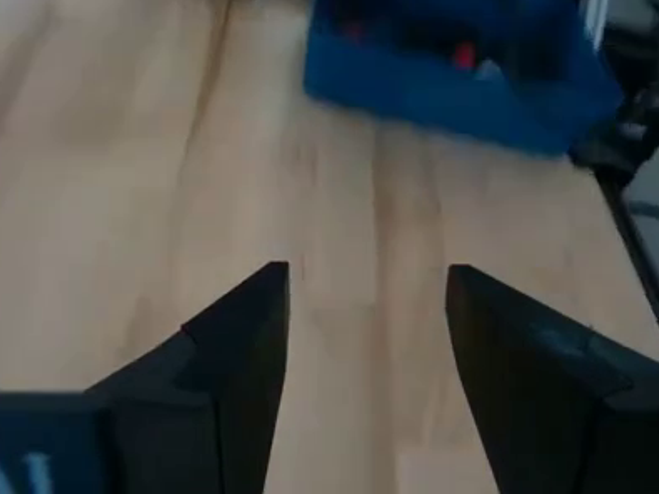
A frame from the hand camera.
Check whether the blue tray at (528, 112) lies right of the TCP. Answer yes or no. Yes
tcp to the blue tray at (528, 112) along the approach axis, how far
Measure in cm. 32.8 centimetres
